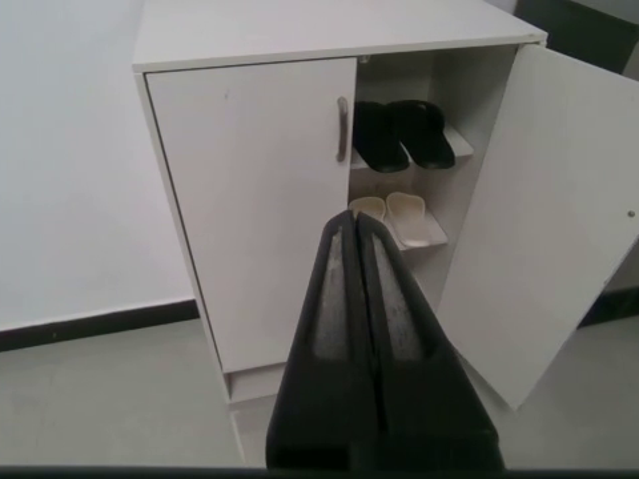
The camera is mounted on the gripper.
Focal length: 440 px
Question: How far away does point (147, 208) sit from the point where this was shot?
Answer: 96.3 cm

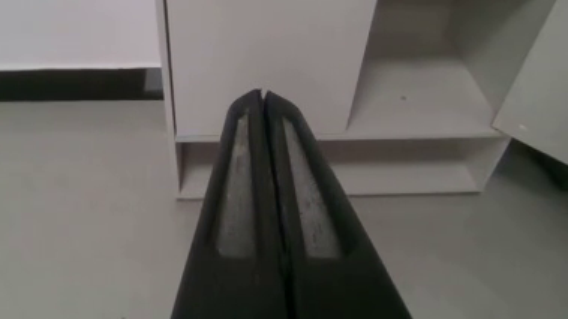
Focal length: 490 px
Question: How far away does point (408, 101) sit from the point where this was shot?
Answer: 85.7 cm

